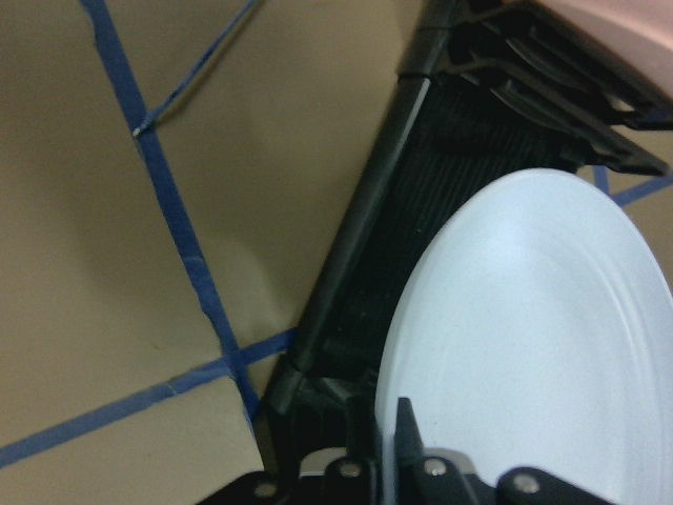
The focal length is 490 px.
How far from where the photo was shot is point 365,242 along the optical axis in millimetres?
232

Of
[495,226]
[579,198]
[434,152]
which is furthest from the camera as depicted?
[434,152]

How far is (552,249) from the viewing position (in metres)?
0.21

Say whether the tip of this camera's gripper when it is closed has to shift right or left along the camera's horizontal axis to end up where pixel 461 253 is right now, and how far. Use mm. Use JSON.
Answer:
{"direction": "right", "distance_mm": 34}

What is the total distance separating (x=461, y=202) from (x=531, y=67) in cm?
6.8

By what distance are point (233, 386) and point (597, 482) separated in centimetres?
17.5

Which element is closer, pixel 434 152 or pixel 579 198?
pixel 579 198

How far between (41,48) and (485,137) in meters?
0.20

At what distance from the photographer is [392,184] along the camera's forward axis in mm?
231

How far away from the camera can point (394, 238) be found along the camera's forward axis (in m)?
0.24

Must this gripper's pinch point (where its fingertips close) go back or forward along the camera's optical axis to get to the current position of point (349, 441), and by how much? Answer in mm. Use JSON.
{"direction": "back", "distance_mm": 30}

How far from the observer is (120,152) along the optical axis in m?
0.21

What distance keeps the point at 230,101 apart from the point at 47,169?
82 mm

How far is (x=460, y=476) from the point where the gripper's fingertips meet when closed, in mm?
52

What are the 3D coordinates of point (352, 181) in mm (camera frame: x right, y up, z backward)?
(7, 37, -247)

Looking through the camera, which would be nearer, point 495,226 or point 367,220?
point 495,226

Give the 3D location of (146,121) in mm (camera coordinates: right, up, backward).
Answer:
(-84, 58, -212)

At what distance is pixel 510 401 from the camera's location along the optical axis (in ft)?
0.69

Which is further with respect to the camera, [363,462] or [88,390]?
[88,390]

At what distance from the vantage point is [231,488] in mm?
106

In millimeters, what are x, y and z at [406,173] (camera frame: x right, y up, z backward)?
(32, 39, -232)

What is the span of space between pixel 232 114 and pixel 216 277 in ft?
0.25

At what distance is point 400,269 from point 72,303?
0.496 ft

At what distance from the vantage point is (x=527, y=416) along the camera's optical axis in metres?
0.21

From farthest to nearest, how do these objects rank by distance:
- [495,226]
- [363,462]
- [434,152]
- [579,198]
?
[434,152] > [579,198] > [495,226] > [363,462]

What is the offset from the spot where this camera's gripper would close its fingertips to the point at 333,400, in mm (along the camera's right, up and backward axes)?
(-15, -15, -82)

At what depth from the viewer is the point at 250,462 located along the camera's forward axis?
0.849 ft
